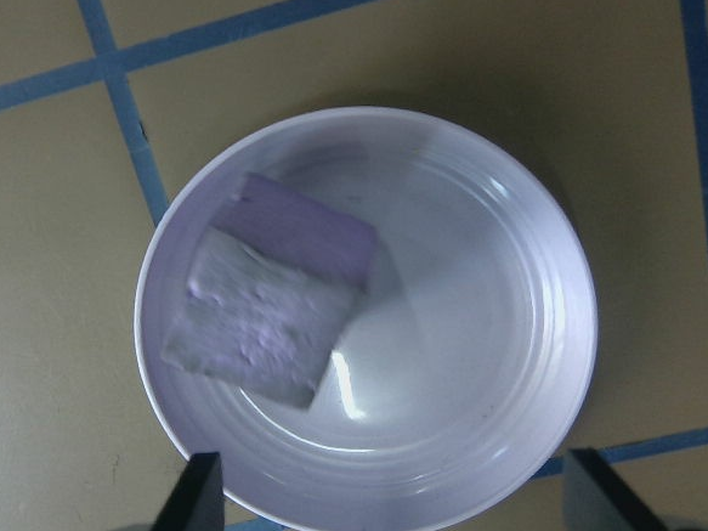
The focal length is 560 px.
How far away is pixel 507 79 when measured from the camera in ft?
0.78

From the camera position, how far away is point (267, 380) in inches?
8.40

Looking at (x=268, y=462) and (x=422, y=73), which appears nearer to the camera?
(x=422, y=73)

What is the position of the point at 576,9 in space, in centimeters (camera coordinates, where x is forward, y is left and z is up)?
(22.8, -9.1, 10.5)

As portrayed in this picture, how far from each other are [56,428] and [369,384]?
16.4 cm

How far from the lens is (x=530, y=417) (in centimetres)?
26.2

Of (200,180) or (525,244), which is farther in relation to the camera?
(525,244)

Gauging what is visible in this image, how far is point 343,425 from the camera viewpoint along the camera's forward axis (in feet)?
0.92

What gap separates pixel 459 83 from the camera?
237mm

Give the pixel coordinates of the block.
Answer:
(275, 322)

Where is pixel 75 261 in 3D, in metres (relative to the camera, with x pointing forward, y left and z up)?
(0.264, 0.132, 0.002)

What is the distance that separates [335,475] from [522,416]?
0.314ft

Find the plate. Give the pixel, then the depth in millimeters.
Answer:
(487, 369), 269 millimeters

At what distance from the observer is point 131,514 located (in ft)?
0.99

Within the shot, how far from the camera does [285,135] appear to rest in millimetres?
224

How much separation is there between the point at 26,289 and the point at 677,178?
0.30 metres

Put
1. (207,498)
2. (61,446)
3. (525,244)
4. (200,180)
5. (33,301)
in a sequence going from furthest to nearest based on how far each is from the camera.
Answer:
(61,446) → (33,301) → (525,244) → (200,180) → (207,498)

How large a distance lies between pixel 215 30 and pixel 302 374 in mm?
147

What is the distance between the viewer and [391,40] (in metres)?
0.23
